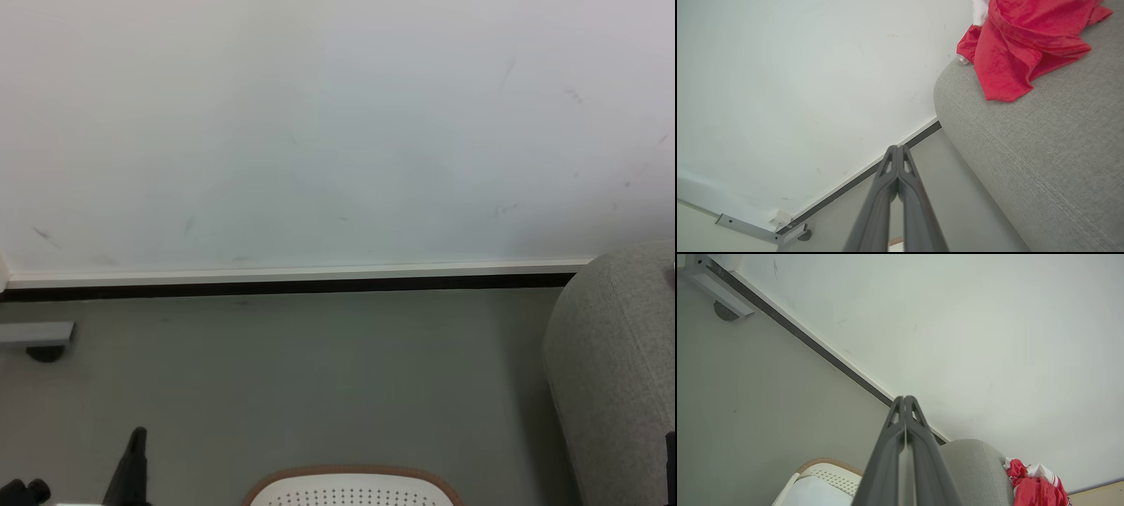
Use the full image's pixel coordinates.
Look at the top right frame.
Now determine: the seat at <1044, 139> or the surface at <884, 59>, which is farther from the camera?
surface at <884, 59>
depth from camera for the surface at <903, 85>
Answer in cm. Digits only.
66.3
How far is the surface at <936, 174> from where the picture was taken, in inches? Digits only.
25.8
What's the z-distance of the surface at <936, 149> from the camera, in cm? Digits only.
74.3
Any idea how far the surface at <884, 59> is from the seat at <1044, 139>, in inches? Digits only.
21.4
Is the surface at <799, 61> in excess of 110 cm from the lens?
no
